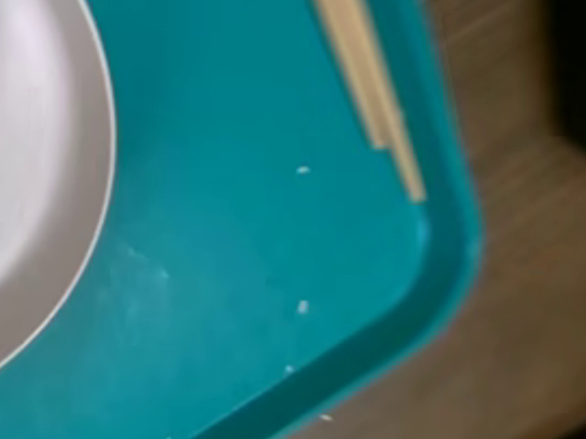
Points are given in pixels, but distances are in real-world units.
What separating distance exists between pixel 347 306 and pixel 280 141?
0.273 ft

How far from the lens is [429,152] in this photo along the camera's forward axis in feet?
0.924

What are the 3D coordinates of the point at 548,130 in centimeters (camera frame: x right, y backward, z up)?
(10.3, -31.5, 3.6)

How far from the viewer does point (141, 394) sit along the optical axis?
275mm

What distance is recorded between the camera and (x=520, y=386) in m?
0.373

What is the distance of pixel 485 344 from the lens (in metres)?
0.351

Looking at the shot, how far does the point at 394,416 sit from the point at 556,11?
0.187 m

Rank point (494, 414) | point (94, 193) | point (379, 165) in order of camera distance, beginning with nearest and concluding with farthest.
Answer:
point (94, 193) → point (379, 165) → point (494, 414)

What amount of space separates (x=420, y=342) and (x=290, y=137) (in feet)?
0.363

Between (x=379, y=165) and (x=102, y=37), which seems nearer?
(x=102, y=37)

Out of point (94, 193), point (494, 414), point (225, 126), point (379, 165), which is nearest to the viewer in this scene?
point (94, 193)

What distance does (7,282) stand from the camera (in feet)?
0.715

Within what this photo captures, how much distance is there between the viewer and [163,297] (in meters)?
0.261

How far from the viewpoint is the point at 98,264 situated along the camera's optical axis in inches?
9.60

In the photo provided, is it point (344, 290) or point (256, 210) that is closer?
point (256, 210)

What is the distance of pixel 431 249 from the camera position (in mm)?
309

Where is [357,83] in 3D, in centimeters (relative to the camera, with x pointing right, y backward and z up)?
(2.2, -26.1, 4.8)

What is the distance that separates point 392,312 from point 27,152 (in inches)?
6.85

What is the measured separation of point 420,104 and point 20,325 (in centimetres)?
16.2

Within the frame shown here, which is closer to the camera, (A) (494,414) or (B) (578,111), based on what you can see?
(B) (578,111)

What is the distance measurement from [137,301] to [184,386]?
48mm

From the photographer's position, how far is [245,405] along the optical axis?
300 mm

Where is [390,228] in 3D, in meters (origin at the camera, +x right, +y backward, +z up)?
(0.038, -0.297, -0.004)
